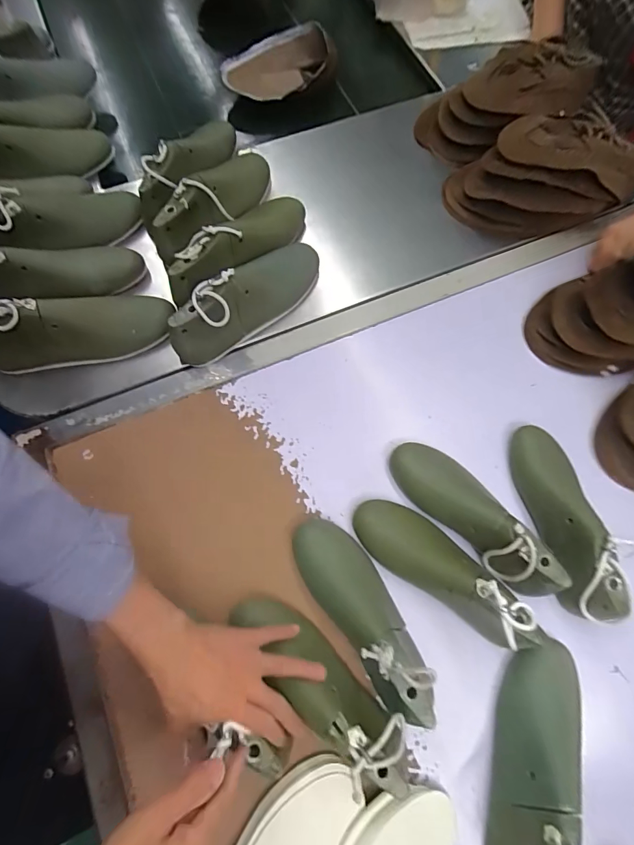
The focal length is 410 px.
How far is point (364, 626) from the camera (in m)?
0.42
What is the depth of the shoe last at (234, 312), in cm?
59.5
